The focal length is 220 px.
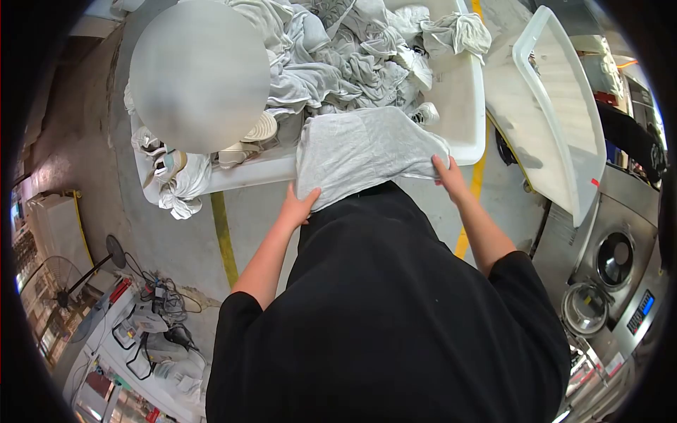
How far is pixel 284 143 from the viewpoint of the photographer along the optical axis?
3.047ft

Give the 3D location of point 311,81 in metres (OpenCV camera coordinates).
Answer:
(-0.114, -0.467, 0.618)

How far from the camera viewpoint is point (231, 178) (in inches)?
24.81

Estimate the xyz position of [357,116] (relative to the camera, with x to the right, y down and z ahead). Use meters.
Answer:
(0.035, -0.299, 0.575)

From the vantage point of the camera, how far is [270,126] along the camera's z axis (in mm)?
589

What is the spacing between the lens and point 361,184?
0.611 meters

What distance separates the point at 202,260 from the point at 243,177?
4.430ft

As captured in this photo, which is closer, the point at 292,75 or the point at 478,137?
the point at 292,75

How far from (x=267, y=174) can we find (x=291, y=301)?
48.1cm

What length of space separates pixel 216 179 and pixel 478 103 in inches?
36.57

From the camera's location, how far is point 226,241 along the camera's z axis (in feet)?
5.097

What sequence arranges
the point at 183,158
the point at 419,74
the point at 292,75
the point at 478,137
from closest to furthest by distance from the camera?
1. the point at 183,158
2. the point at 292,75
3. the point at 478,137
4. the point at 419,74

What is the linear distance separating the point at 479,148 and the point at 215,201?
1636 millimetres

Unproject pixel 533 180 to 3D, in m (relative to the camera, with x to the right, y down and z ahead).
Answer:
(1.496, -0.314, 1.222)

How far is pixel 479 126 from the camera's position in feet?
2.001

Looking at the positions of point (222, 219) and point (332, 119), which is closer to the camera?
point (332, 119)

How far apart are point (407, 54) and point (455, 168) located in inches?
22.59

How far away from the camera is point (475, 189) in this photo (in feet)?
4.748

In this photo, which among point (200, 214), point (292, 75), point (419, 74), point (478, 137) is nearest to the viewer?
point (292, 75)

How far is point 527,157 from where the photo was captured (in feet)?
3.700

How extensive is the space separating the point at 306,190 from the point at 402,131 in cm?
30.9

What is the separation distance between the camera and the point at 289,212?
517 millimetres
